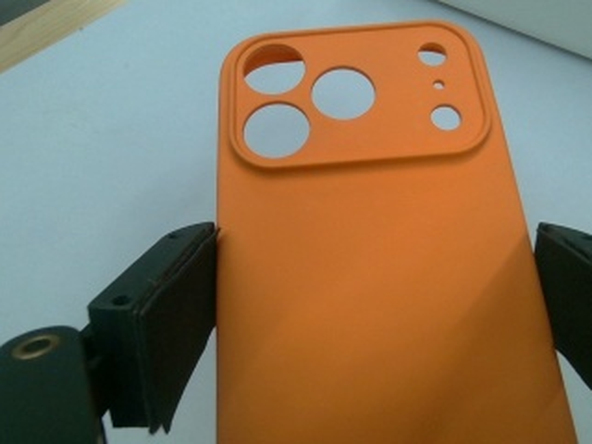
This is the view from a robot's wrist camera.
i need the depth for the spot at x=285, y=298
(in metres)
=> 0.083 metres
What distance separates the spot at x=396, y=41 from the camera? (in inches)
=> 3.9 inches
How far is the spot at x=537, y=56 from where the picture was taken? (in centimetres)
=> 24.2 centimetres
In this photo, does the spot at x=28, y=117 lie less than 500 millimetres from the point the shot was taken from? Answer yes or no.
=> yes
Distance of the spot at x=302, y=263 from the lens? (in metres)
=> 0.085 metres
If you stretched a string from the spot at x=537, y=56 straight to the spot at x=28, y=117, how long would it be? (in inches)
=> 12.7 inches
